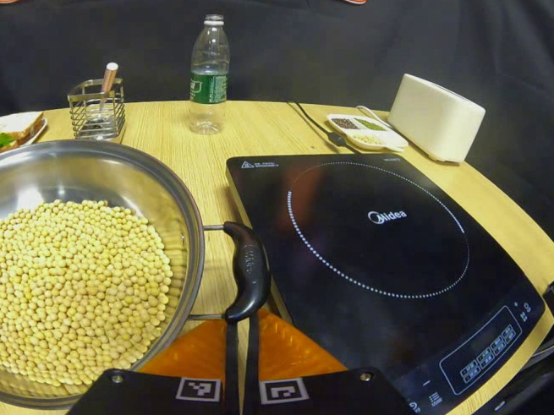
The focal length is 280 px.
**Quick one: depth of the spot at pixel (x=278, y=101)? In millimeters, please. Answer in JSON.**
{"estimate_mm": 728}

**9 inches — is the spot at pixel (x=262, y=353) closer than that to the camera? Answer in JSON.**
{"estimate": true}

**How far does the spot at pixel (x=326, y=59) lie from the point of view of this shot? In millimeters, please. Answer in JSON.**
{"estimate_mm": 664}

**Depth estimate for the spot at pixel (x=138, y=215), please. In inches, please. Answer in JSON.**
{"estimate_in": 9.2}

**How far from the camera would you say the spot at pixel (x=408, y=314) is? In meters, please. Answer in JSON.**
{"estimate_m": 0.167}

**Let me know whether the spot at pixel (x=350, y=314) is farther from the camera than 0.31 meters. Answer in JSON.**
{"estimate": false}

